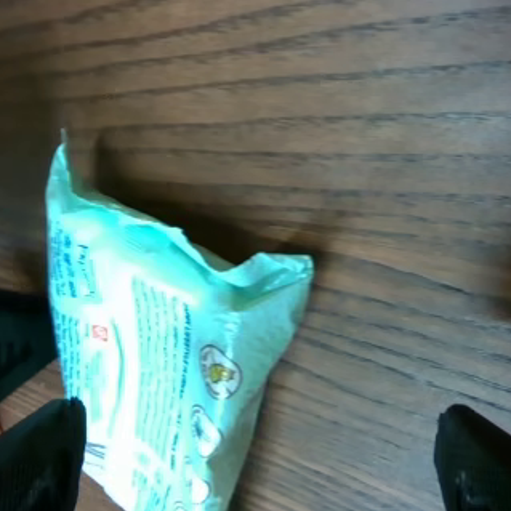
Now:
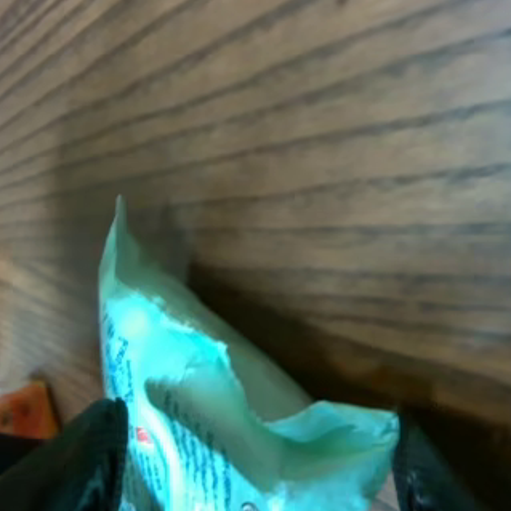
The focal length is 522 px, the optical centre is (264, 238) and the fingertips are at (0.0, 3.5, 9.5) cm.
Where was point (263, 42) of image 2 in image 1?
out of view
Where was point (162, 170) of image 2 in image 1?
[113, 94]
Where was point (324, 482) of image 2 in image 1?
[265, 311]
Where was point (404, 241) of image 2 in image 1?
[328, 165]
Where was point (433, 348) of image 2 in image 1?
[342, 244]
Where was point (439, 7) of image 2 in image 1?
out of view
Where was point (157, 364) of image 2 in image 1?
[117, 257]
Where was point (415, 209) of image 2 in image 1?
[339, 141]
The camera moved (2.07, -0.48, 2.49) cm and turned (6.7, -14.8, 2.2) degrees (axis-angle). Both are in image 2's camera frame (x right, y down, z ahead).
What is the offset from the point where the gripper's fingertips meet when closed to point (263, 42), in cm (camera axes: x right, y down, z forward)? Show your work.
In image 1: out of view, so can't triangulate
Depth by eye ~ 9.9 cm
Right of the camera = (x - centre x) * depth / focal length = (263 - 264) * 9.9 / 522 = 0.0 cm
Down from the camera = (y - centre y) * depth / focal length = (42 - 238) * 9.9 / 522 = -3.7 cm
Offset = (right, down, depth) - fingertips = (0.0, -3.7, 9.9) - (0.0, 3.5, 9.5) = (0.0, -7.2, 0.4) cm
Would the fingertips close on that exact spot? no
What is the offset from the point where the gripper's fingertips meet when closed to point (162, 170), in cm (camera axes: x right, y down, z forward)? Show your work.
In image 1: (113, 94)
Lens distortion: small
Without the rotation = (113, 94) rotated by (-6.7, 14.8, -2.2) degrees = (250, 166)
Shift in x = 250 - 162 = 88 px
Pixels from centre = 250 - 264 = -14 px
Depth = (focal length * move right - pixels from centre * move ahead) / shift = (522 * 2.07 - (-14) * 2.49) / 88 = (1080.54 - (-34.86)) / 88 = 1115.4 / 88 = 12.7 cm
Right of the camera = (x - centre x) * depth / focal length = (162 - 264) * 12.7 / 522 = -2.5 cm
Down from the camera = (y - centre y) * depth / focal length = (170 - 238) * 12.7 / 522 = -1.7 cm
Offset = (right, down, depth) - fingertips = (-2.5, -1.7, 12.7) - (0.0, 3.5, 9.5) = (-2.5, -5.2, 3.2) cm
Would the fingertips close on that exact spot? no
